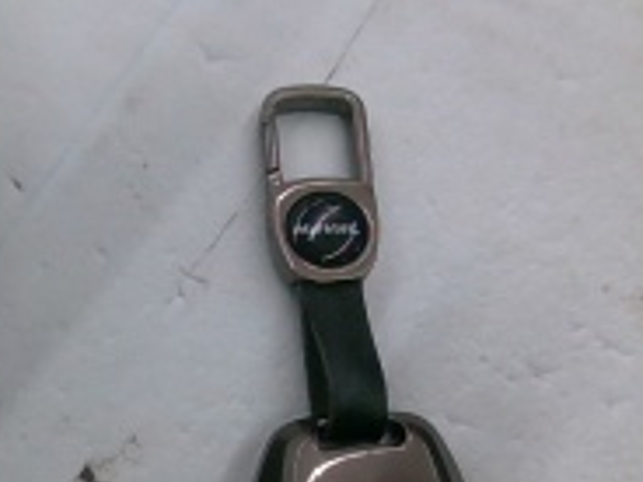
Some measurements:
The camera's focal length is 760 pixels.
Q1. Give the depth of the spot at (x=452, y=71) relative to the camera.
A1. around 17.0 cm

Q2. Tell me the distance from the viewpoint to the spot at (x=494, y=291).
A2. around 15.5 cm

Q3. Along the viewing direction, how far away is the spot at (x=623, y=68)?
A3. around 17.9 cm

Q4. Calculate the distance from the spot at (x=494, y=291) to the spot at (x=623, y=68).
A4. around 6.3 cm

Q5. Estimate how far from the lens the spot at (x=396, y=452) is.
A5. around 12.4 cm

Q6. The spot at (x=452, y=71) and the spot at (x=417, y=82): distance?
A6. around 0.8 cm

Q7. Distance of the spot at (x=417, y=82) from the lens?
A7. around 16.8 cm

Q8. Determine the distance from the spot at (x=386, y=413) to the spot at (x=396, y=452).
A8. around 0.7 cm

